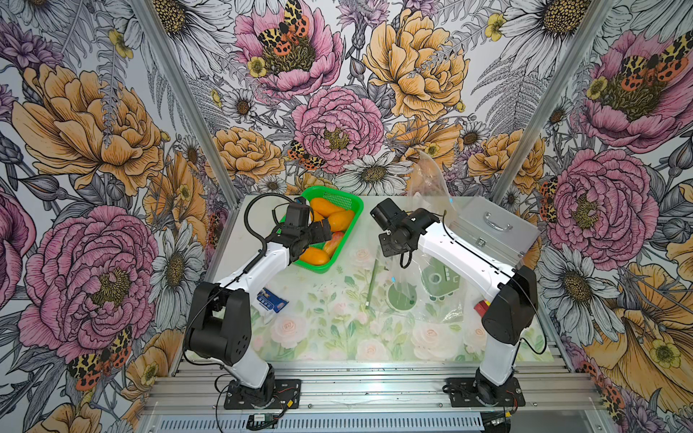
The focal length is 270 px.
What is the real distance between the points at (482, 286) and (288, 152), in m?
0.86
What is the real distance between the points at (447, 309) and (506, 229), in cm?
33.9
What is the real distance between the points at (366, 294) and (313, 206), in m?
0.43
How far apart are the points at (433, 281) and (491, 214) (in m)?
0.31
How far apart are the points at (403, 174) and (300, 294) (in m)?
0.65
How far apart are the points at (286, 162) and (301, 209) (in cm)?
49.2
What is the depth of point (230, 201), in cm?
124.5
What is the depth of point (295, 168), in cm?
115.0
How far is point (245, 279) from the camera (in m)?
0.51
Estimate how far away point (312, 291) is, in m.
0.96
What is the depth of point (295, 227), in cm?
70.5
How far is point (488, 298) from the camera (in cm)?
50.5
